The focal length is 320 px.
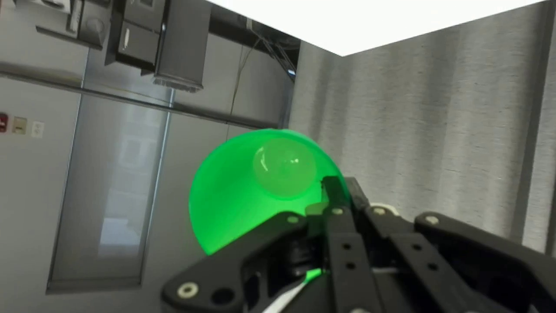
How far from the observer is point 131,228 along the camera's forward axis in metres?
2.48

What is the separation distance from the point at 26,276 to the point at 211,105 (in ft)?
5.67

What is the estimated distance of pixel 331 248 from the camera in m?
0.10

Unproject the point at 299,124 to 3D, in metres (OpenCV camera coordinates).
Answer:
(0.109, -0.179, 1.735)

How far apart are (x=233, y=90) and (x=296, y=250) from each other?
2671mm

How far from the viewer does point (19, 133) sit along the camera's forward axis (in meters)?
2.03

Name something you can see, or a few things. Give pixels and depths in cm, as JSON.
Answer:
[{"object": "green cup", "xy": [234, 195], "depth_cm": 19.6}]

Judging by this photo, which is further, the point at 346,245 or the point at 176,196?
the point at 176,196

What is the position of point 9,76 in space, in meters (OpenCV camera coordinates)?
(-1.663, -0.497, 1.965)

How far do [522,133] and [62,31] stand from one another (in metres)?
2.40

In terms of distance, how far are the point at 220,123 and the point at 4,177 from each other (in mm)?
1465

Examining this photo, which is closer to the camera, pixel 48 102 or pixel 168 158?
pixel 48 102

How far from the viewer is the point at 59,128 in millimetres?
2133

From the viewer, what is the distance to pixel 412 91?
120.1 cm

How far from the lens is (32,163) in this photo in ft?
6.84

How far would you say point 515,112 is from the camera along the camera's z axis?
90.5 cm

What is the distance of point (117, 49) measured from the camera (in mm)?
1662

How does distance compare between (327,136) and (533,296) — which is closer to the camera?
(533,296)
